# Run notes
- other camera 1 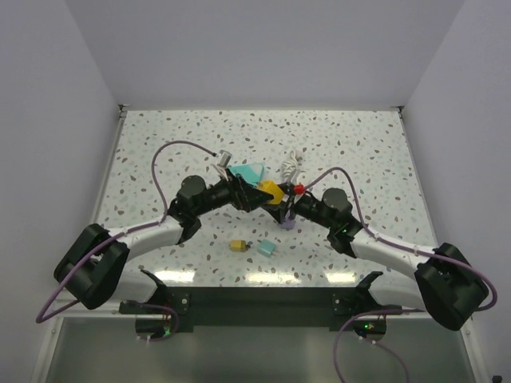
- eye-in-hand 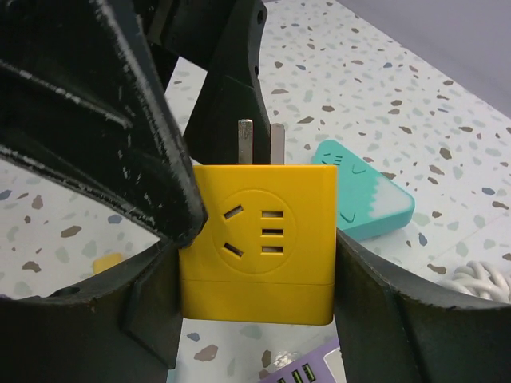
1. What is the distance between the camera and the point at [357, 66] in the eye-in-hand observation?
The depth is 537 millimeters.
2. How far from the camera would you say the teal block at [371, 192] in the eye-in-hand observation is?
The depth is 325 millimeters.
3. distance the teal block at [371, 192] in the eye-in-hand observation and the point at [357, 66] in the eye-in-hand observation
The distance is about 310 millimeters.
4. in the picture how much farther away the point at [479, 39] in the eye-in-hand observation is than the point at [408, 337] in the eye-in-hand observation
That's about 435 millimeters.
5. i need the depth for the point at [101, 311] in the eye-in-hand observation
It's roughly 64 millimeters from the lens.
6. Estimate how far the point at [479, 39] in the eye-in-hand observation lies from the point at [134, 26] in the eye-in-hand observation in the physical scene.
Somewhere around 605 millimeters.
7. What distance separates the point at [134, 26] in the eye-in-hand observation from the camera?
Its depth is about 81 millimeters.
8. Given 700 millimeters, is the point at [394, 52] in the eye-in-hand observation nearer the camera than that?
Yes
